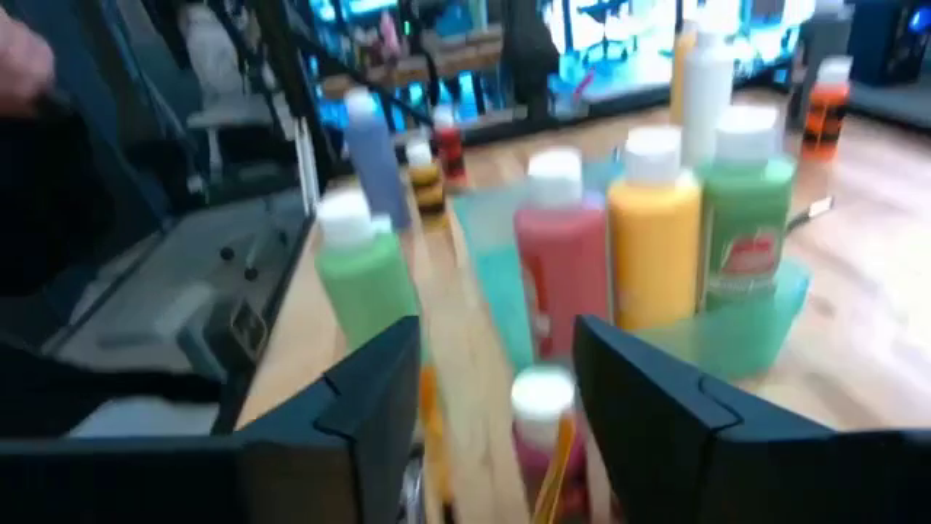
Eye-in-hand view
1. Does moving the small orange bottle @ (829, 95) a short way to the right in the image take it farther from the pink-red bottle @ (560, 223)?
yes
2. Sorting the small orange bottle @ (829, 95) and the pink-red bottle @ (560, 223) by pixel x in descending order, which comes first, the pink-red bottle @ (560, 223) or the small orange bottle @ (829, 95)?
the small orange bottle
3. If the gripper always grabs whichever remaining object is closest to the camera, would it grab the small orange bottle @ (829, 95) later than the pink-red bottle @ (560, 223)?
yes
4. If a waterline drawn on the image rose steadily from its bottom edge, which of the pink-red bottle @ (560, 223) or the purple bottle @ (370, 143) would it reach last?
the purple bottle
5. Trimming the picture strip by strip from its bottom, does the purple bottle @ (370, 143) survive longer than the pink-red bottle @ (560, 223)?
yes
